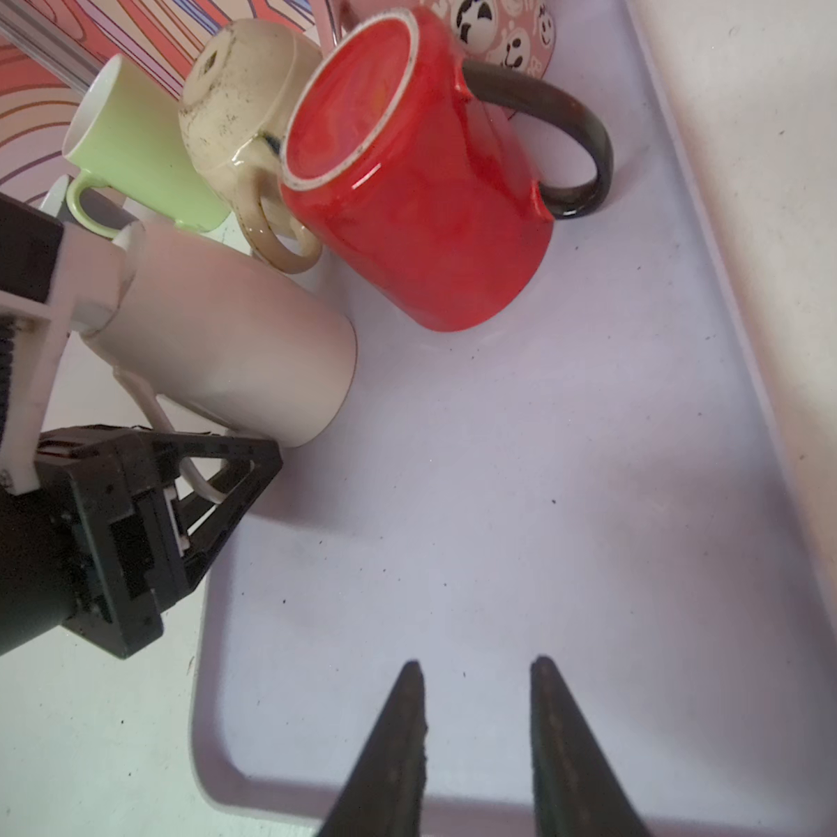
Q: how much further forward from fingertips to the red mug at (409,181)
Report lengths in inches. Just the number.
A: 4.3
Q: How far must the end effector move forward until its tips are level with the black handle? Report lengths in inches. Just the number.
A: 4.7
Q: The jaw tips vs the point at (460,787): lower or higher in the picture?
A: higher
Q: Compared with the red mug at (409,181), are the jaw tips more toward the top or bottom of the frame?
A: bottom
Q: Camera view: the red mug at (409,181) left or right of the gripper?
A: left
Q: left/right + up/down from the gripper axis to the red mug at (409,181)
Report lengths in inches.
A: left 0.7, up 3.3
